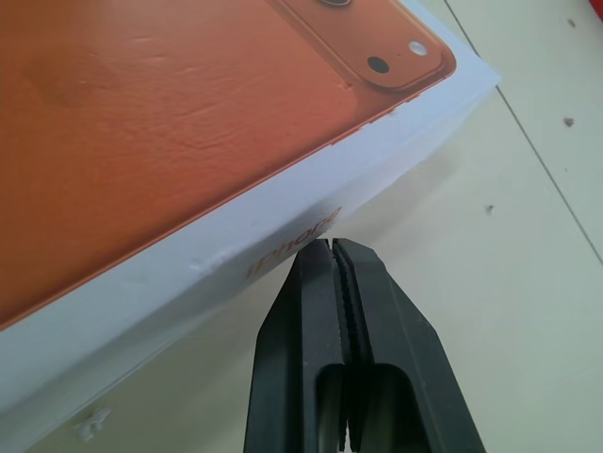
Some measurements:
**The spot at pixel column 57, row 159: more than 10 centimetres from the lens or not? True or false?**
false

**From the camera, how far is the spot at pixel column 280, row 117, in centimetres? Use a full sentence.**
The depth of the spot at pixel column 280, row 117 is 9 centimetres.

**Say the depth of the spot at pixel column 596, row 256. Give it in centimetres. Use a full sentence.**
The estimated depth of the spot at pixel column 596, row 256 from the camera is 21 centimetres.

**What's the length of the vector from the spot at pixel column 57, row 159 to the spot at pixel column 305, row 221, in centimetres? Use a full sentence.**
Between the spot at pixel column 57, row 159 and the spot at pixel column 305, row 221, the distance is 5 centimetres.

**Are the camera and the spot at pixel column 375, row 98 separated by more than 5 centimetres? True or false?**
true

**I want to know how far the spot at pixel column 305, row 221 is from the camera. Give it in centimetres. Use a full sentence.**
The distance from the camera to the spot at pixel column 305, row 221 comes out to 9 centimetres.

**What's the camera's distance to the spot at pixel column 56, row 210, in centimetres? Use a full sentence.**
The z-distance from the camera to the spot at pixel column 56, row 210 is 7 centimetres.

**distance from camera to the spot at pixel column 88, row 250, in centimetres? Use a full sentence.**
From where the picture was taken, the spot at pixel column 88, row 250 is about 7 centimetres away.

